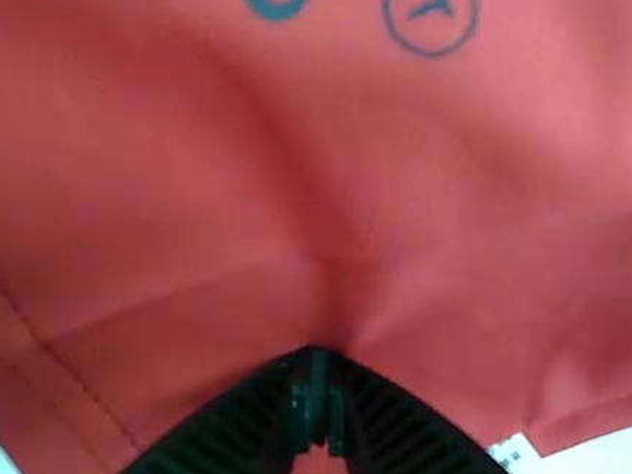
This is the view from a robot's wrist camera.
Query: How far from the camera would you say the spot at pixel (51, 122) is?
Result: 0.110 m
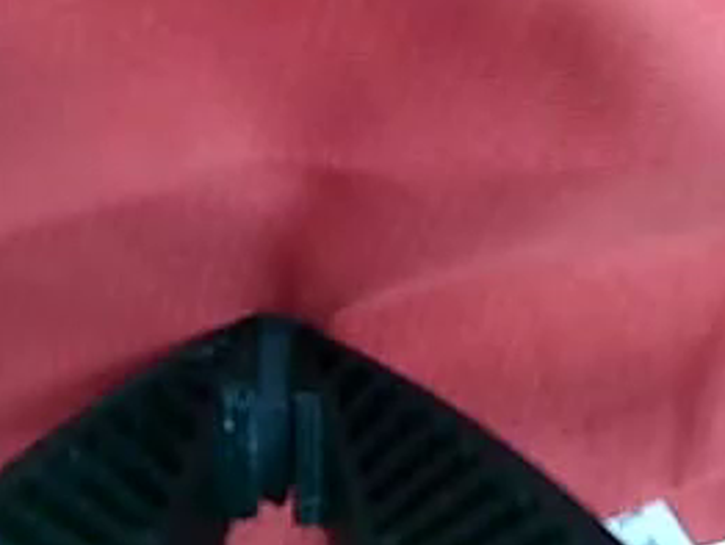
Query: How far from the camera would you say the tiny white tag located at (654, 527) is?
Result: 0.158 m
